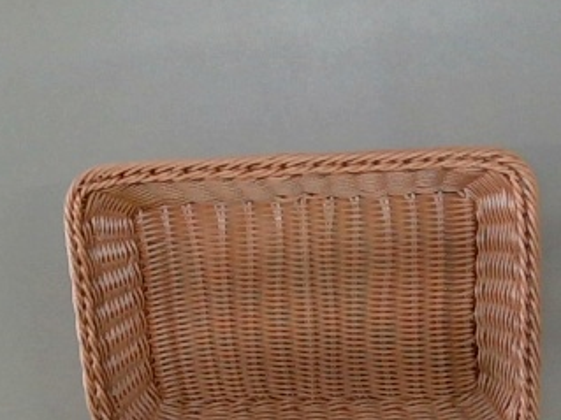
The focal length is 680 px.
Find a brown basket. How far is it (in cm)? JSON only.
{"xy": [287, 311], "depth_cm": 56.1}
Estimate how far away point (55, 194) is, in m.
0.56
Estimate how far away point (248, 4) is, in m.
0.52
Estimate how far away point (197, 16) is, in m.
0.53
